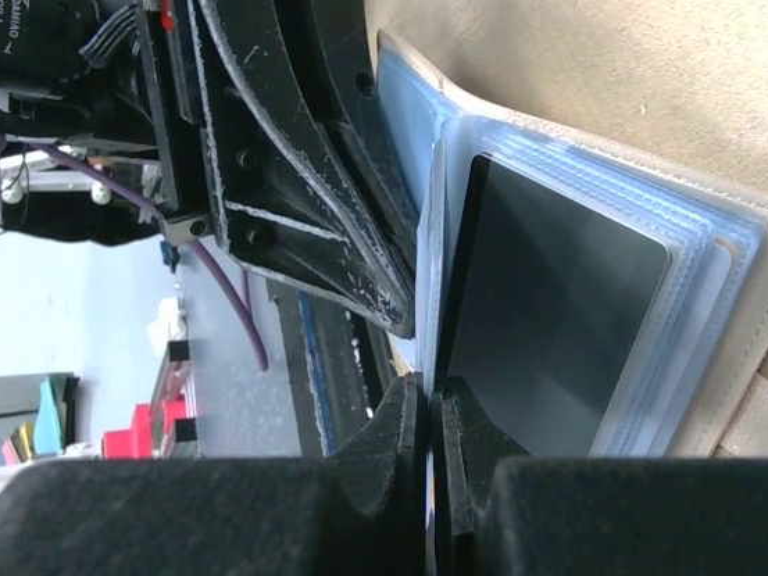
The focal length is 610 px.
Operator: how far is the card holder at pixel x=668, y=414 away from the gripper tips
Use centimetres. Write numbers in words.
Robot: Six centimetres.
